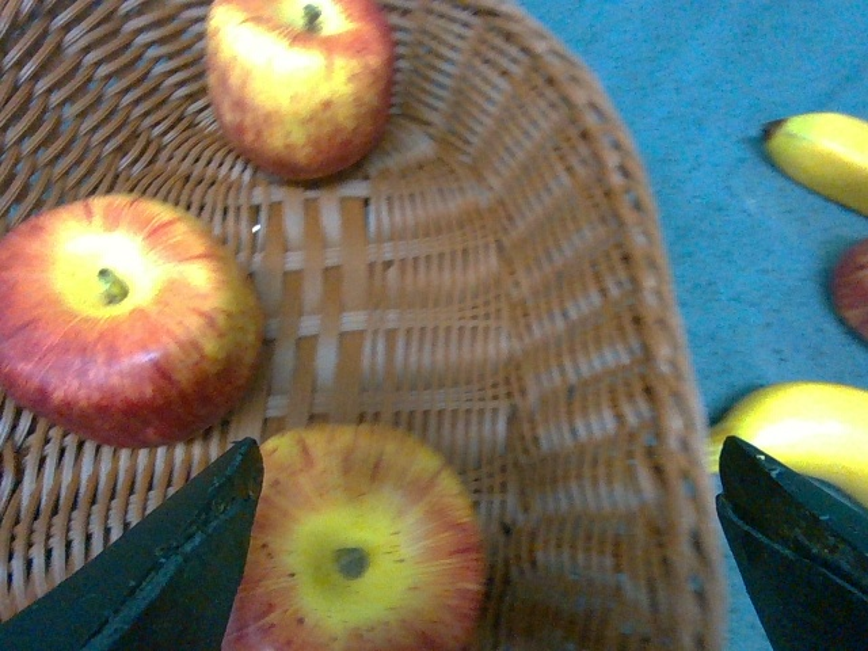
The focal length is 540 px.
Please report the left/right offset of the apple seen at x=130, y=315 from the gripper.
Relative to the jaws, the side-to-side position of the apple seen at x=130, y=315 is 8.3 centimeters to the left.
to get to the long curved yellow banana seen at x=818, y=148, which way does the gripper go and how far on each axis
Getting the fingertips onto the long curved yellow banana seen at x=818, y=148 requires moving 19.3 centimeters to the right, 1.3 centimeters up and 21.4 centimeters forward.
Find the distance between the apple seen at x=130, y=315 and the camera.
From where the picture was taken, the apple seen at x=130, y=315 is about 13.3 centimeters away.
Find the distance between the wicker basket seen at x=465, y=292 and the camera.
The distance between the lens and the wicker basket seen at x=465, y=292 is 22.3 centimeters.
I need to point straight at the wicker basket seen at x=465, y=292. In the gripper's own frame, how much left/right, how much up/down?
In the end effector's frame, pointing the fingers straight at the wicker basket seen at x=465, y=292 calls for a shift of 0.5 centimeters to the right and 2.7 centimeters down.
